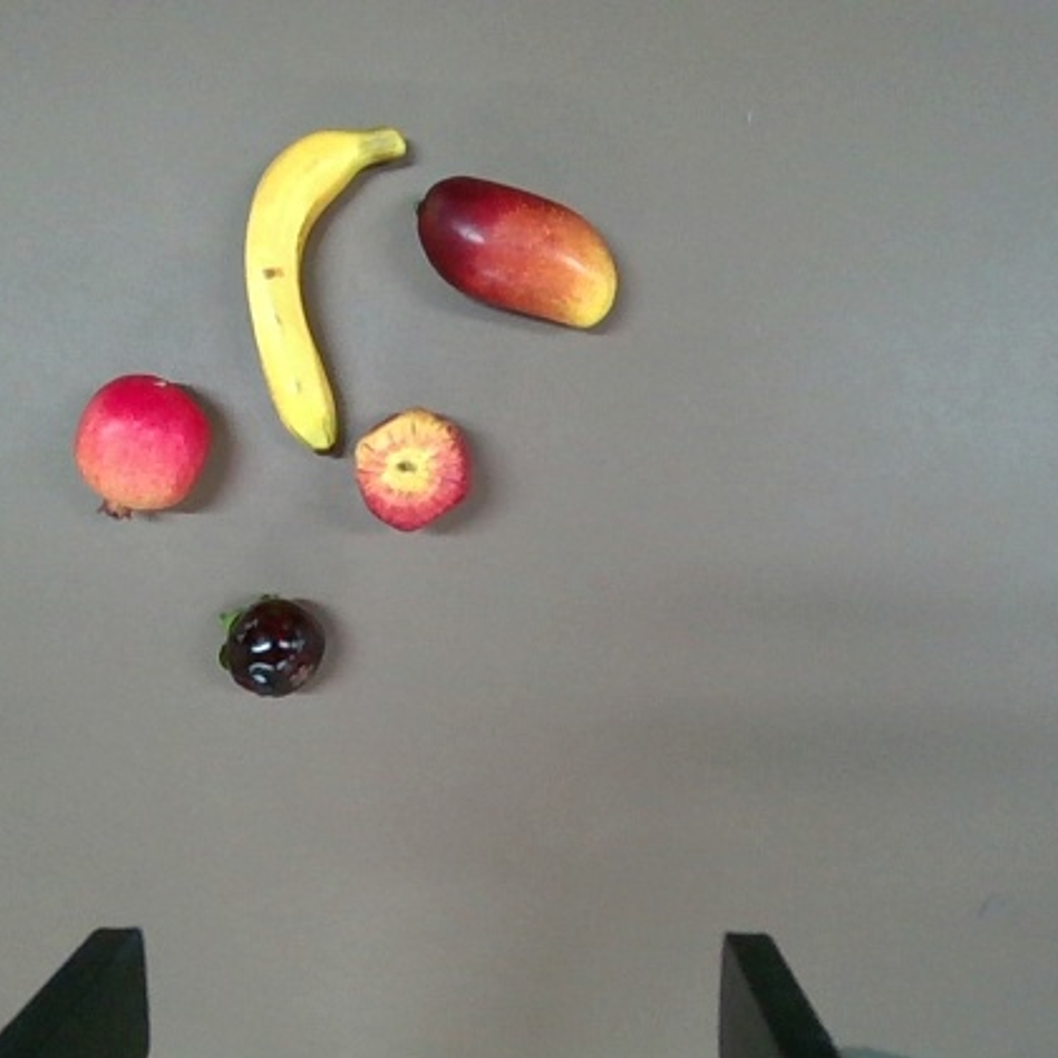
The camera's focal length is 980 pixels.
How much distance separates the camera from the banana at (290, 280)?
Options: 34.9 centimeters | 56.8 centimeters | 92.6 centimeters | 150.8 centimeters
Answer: 56.8 centimeters
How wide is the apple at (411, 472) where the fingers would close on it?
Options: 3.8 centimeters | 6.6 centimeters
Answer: 6.6 centimeters
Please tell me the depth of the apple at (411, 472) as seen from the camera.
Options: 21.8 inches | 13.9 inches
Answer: 21.8 inches
